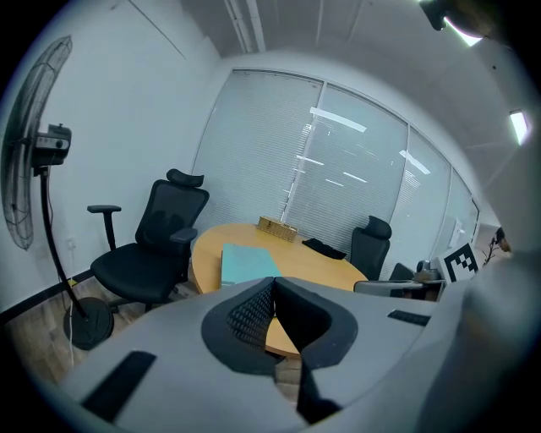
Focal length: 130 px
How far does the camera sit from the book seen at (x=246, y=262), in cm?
Estimated at 35.3 cm.
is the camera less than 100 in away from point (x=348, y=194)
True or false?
true
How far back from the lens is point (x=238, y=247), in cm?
Around 42.1 cm.
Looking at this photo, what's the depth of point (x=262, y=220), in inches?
Depth: 36.9 in.
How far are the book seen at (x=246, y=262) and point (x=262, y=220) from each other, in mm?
Best guess: 592 mm.
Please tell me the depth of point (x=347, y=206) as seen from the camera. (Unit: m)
Roughly 1.062 m.
